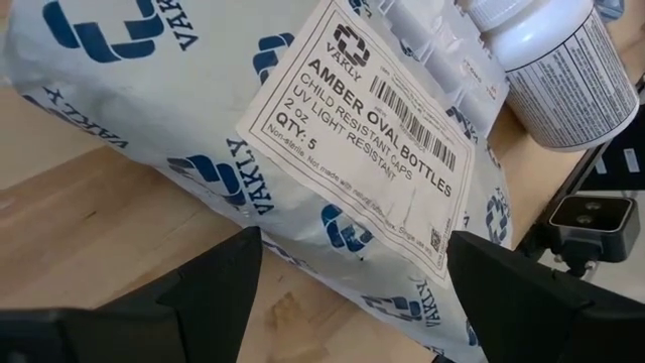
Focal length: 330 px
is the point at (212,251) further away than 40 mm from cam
Yes
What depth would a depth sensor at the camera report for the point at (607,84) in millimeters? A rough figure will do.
196
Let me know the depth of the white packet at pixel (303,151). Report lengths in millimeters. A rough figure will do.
99
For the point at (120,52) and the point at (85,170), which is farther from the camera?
point at (85,170)
